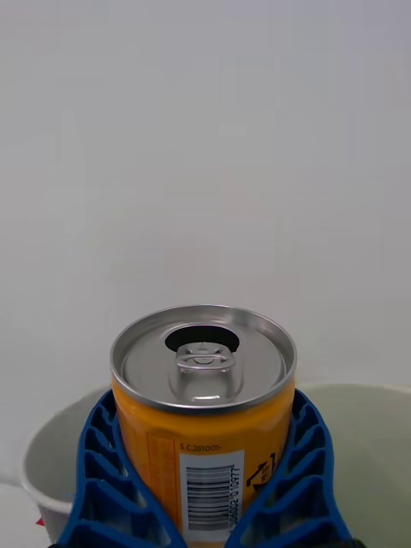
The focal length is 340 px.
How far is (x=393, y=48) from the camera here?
27.7 cm

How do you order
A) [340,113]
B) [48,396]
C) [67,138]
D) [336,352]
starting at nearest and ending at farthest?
[340,113]
[336,352]
[67,138]
[48,396]

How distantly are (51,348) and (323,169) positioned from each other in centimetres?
40.9

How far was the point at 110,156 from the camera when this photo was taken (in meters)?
0.38

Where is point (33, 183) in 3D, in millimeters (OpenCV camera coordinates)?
(-216, -116, 422)

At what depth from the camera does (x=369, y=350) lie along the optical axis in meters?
0.33

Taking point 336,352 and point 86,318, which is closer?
point 336,352

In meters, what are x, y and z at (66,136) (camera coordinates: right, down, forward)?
(-0.163, -0.164, 0.394)

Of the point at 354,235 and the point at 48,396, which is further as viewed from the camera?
the point at 48,396

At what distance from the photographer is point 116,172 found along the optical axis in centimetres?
38.2

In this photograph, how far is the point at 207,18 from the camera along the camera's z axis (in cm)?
32.0

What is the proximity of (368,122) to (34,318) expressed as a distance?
460 mm

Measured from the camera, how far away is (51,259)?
1.425 ft

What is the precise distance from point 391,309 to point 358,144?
0.15 m

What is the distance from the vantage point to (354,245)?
31.2 cm

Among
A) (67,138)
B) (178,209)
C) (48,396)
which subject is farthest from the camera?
(48,396)

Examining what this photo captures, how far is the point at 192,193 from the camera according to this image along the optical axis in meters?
0.36

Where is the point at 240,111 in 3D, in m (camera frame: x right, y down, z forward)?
(0.035, -0.159, 0.326)

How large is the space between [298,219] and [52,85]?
318mm

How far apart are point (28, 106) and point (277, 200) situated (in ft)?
1.04

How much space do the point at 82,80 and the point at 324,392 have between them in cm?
41.4

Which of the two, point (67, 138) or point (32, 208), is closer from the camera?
point (67, 138)

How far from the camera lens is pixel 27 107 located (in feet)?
1.31
